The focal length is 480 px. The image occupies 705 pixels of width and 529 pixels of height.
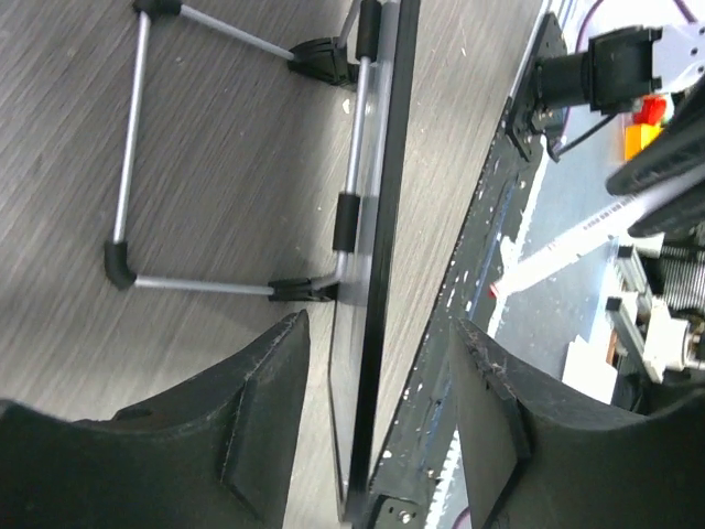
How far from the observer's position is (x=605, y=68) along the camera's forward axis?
0.498 meters

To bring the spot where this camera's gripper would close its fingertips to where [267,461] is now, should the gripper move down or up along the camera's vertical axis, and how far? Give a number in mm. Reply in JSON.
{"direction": "down", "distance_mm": 21}

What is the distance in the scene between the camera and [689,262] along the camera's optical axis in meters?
3.086

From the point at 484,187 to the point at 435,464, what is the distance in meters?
0.298

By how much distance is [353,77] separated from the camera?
1.182ft

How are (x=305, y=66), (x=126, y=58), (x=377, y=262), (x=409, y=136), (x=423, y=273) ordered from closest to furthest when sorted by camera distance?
(x=377, y=262) < (x=126, y=58) < (x=305, y=66) < (x=409, y=136) < (x=423, y=273)

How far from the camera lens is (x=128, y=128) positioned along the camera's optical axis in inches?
10.03

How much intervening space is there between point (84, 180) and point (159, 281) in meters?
0.063

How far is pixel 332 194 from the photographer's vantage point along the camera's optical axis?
360 mm

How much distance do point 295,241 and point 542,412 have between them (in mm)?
279

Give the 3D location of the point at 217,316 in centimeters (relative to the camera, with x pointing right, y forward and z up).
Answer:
(-8.3, 30.0, -3.2)

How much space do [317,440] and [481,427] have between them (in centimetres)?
29.3

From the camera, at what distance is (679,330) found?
1.026m

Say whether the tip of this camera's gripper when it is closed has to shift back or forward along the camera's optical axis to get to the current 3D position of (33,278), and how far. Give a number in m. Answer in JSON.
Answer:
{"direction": "forward", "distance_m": 0.082}

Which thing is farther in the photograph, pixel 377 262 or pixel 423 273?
pixel 423 273

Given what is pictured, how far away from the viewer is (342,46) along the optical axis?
13.00 inches

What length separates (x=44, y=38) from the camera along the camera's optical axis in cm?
22.7

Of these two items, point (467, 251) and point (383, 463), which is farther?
point (467, 251)

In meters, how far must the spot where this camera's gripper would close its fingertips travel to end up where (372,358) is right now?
0.021

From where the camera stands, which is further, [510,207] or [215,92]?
[510,207]

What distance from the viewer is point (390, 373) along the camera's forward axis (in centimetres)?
42.5

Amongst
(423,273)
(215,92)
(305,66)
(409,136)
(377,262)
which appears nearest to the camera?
(377,262)

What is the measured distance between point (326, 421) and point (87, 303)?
0.198 meters

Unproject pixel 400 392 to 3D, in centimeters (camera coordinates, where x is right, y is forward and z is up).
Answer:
(4.5, 43.8, -11.9)

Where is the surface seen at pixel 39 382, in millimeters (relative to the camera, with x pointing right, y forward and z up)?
(-149, 235, -57)

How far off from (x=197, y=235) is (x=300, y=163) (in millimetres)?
91

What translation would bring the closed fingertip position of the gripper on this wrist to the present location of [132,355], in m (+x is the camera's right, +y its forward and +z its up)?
(-0.127, 0.116, -0.031)
